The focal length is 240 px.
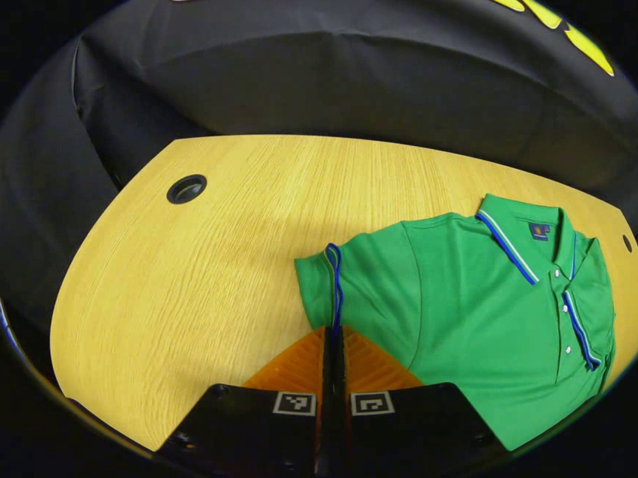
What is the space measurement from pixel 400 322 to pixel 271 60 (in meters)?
0.34

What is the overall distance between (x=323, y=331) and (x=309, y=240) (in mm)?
92

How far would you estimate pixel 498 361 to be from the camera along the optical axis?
118 mm

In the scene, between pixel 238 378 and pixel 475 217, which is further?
pixel 475 217

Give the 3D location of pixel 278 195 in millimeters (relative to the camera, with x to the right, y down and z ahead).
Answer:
(-41, -50, 234)

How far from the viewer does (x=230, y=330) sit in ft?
0.50

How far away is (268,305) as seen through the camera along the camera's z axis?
0.16 m

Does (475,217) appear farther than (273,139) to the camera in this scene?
No

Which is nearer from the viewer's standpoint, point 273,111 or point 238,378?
point 238,378

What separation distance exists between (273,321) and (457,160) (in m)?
0.32

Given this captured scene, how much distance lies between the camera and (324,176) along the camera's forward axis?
25.0 cm

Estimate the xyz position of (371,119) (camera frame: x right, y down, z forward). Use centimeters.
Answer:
(6.6, -18.1, 27.0)

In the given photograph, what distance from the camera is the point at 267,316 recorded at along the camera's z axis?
0.16m

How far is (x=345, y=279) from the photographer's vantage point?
0.575 ft

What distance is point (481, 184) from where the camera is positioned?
0.800 feet

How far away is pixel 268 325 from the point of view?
154mm

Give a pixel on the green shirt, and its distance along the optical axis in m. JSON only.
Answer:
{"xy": [495, 310], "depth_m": 0.146}

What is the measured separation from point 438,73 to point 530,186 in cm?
23.3

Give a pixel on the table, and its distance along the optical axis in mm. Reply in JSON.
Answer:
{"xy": [200, 281], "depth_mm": 176}
